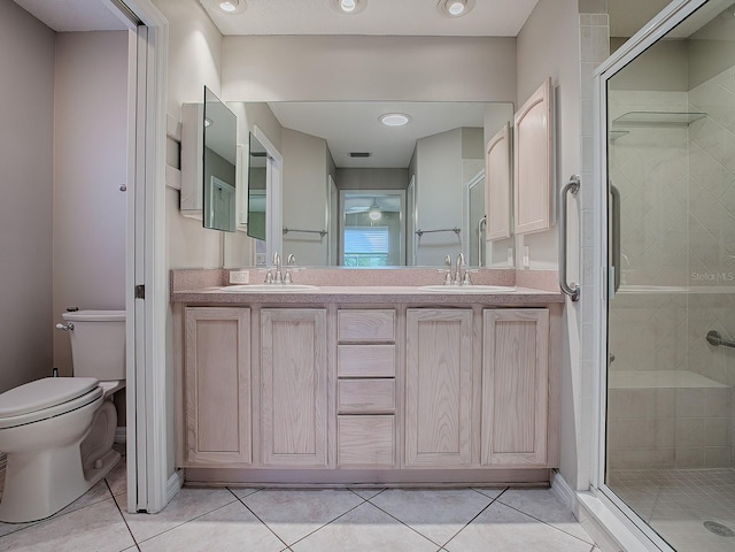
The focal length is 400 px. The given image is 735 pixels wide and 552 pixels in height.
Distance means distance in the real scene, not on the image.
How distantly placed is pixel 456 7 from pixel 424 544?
2402 mm

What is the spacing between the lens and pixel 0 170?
2.03 metres

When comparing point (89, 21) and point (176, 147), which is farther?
point (89, 21)

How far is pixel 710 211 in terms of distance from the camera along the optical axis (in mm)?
1680

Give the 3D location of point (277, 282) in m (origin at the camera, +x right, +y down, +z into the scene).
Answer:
(-0.52, 0.04, 2.28)

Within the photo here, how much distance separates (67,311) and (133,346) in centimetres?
104

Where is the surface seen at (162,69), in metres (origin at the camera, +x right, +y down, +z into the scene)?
(-0.84, -0.84, 1.62)

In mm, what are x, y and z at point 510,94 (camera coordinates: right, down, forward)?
(821, -1038, 2275)

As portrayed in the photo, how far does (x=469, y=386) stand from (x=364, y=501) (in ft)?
2.19

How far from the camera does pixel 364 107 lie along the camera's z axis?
7.57 feet

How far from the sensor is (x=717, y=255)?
1656 mm

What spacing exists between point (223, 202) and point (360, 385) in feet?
3.86

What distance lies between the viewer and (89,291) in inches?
90.2

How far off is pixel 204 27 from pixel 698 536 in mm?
3017

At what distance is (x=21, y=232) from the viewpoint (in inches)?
83.5

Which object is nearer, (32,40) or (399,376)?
(399,376)

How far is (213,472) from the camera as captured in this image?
6.02 ft

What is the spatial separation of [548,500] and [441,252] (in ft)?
4.31

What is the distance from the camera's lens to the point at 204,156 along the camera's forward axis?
6.12 ft

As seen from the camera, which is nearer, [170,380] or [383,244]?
[170,380]

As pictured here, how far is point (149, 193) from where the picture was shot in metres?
1.59
